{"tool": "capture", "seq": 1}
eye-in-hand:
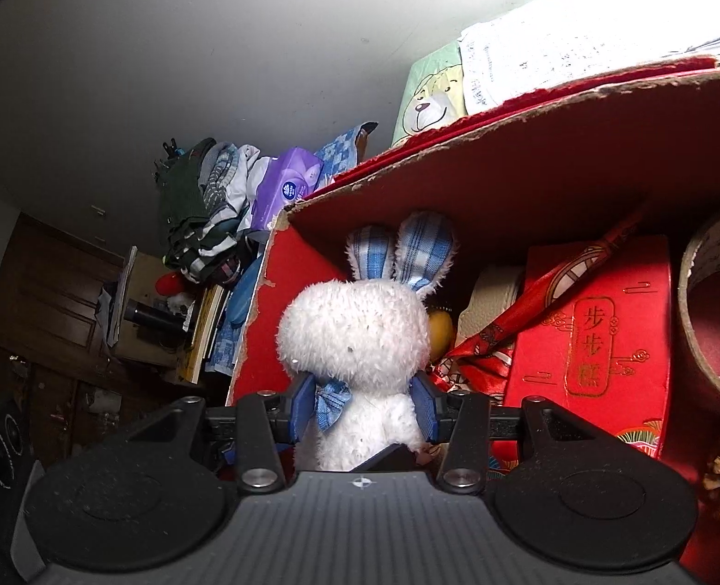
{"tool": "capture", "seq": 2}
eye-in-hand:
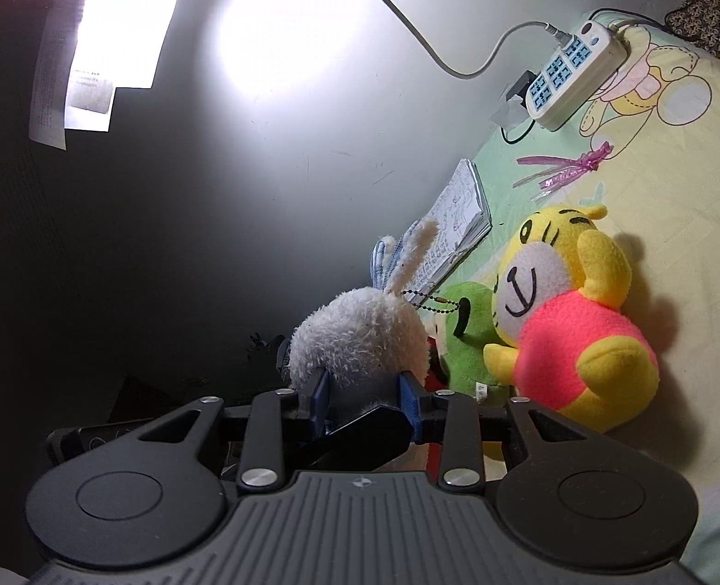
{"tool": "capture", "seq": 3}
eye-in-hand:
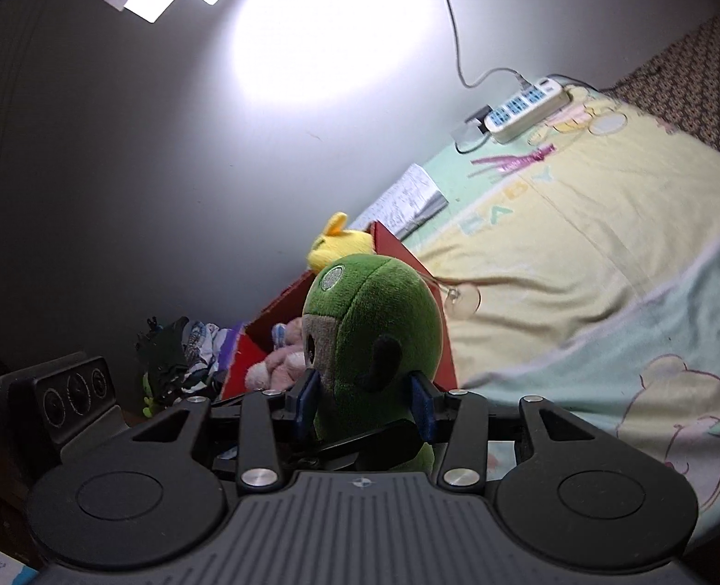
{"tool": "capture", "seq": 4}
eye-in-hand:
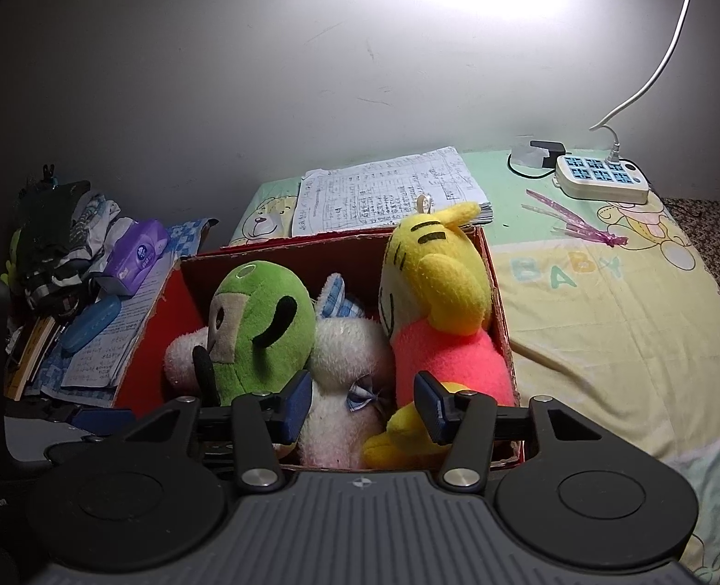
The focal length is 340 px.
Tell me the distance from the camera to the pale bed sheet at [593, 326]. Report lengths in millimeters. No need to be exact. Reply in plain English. Around 313 mm.
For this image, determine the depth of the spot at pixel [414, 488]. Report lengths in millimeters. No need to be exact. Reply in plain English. I'd estimate 54 mm.
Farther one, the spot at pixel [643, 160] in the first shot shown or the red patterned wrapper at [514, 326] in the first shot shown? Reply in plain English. Probably the red patterned wrapper at [514, 326] in the first shot shown.
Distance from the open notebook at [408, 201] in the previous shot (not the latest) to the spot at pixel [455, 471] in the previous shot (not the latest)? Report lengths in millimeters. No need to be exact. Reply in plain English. Roughly 622 mm.
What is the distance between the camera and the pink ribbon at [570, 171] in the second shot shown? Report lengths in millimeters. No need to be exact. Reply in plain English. Roughly 299 mm.
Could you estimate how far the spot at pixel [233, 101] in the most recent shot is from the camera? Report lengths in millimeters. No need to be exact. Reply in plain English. I'd say 529 mm.
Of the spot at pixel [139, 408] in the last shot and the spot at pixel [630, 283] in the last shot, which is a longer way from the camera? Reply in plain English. My answer is the spot at pixel [630, 283] in the last shot.
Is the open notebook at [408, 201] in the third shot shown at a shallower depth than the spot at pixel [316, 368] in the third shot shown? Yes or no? no
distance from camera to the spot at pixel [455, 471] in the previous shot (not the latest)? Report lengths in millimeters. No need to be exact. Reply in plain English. Roughly 59 mm from the viewpoint.
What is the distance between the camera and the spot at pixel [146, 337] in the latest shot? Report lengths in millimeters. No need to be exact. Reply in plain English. I'd say 257 mm.
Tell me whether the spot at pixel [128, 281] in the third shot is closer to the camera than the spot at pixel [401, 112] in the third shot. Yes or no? no
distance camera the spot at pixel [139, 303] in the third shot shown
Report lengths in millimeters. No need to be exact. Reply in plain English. Around 1008 mm.
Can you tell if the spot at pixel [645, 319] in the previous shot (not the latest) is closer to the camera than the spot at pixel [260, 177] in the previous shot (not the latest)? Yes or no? yes
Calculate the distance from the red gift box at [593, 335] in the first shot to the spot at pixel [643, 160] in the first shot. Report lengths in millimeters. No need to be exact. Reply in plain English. That's roughly 78 mm.
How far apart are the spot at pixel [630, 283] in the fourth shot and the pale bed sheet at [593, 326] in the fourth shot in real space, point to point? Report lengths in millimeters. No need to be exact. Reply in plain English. The distance is about 99 mm.
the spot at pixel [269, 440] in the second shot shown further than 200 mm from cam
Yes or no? no
